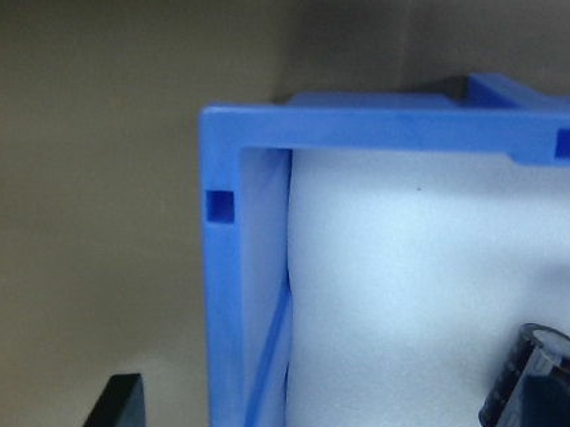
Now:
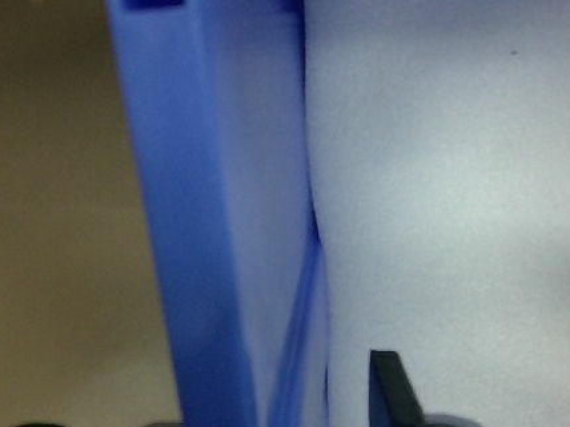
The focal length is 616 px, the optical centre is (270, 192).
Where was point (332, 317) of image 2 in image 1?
[293, 340]
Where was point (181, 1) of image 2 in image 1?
[233, 222]
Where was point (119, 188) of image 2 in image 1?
[155, 237]
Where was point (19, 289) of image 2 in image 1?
[75, 299]
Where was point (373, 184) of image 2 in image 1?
[326, 258]
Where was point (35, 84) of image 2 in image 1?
[104, 162]
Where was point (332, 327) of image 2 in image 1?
[292, 347]
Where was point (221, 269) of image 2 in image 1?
[235, 329]
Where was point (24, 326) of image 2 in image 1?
[76, 326]
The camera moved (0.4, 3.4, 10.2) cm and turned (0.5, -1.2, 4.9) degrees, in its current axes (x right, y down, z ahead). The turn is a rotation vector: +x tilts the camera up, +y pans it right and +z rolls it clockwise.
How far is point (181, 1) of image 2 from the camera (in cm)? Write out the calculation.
In image 1: (233, 222)
Lens distortion: small
Corrected for the turn = (233, 222) rotated by (-0.5, 1.2, -4.9) degrees = (249, 230)
Parallax in y = 230 − 1 = 229 px
Pixels from centre = 230 − 192 = 38 px
Depth = (focal length × move down − pixels from centre × move ahead) / parallax = (616 × 3.4 − 38 × 10.2) / 229 = (2094.4 − 387.6) / 229 = 1706.8 / 229 = 7.5 cm
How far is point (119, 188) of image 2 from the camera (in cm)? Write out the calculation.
In image 1: (155, 237)
Lens distortion: small
Corrected for the turn = (155, 237) rotated by (-0.5, 1.2, -4.9) degrees = (173, 251)
Parallax in y = 251 − 188 = 63 px
Pixels from centre = 251 − 192 = 59 px
Depth = (focal length × move down − pixels from centre × move ahead) / parallax = (616 × 3.4 − 59 × 10.2) / 63 = (2094.4 − 601.8) / 63 = 1492.6 / 63 = 23.7 cm
